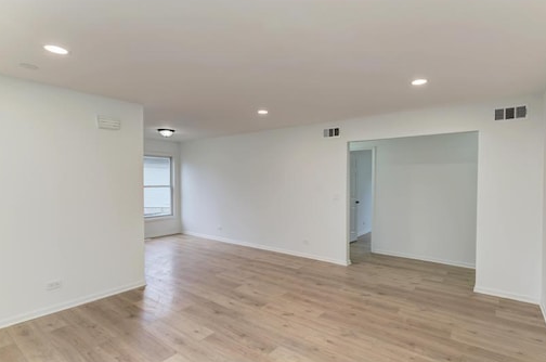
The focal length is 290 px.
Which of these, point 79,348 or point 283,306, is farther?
point 283,306

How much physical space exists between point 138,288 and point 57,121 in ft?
7.60

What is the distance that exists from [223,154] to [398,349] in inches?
220

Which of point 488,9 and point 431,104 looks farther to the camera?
point 431,104

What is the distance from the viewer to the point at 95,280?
379 cm

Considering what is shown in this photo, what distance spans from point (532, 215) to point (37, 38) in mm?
5199

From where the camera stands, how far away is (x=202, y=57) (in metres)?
2.54

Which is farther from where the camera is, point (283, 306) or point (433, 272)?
point (433, 272)

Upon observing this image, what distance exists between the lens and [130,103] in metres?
4.09

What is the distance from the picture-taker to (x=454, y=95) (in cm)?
345

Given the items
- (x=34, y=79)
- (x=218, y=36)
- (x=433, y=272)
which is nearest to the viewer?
(x=218, y=36)

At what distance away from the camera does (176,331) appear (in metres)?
2.94

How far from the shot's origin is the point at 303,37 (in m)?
2.12

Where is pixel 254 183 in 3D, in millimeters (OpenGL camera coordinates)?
(-393, -65, -6501)

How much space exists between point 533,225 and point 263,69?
12.0 feet

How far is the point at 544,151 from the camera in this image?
10.3 feet

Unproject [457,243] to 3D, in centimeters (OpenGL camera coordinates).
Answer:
(333, -112, -497)

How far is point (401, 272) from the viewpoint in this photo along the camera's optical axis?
4.63m

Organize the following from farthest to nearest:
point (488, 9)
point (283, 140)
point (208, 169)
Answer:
point (208, 169), point (283, 140), point (488, 9)

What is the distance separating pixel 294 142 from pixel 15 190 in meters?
4.11

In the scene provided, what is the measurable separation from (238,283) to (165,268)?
1545 millimetres

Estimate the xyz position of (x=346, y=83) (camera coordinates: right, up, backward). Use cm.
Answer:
(81, 105, -312)

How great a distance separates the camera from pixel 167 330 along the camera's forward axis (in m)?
2.96
